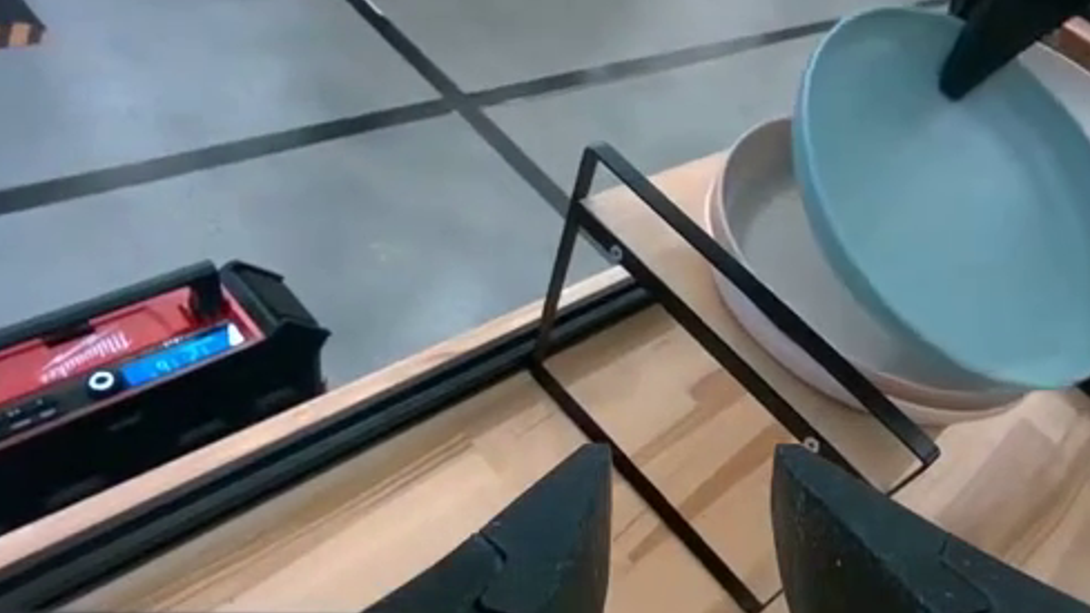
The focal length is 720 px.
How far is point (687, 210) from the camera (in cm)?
38.1
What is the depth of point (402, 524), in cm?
37.9
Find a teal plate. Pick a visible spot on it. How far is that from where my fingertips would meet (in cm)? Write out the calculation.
Where the fingertips would meet: at (702, 478), depth: about 11.0 cm
Teal plate: at (966, 210), depth: about 34.9 cm
Forward = object depth - fingertip depth = 34.9 - 11.0 = 23.9 cm
Right of the fingertips: about 15.1 cm
Down from the fingertips: about -8.8 cm
Total distance = sqrt(forward^2 + right^2 + down^2) = sqrt(23.9^2 + 15.1^2 + (-8.8)^2) = 29.6 cm
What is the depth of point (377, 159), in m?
1.910
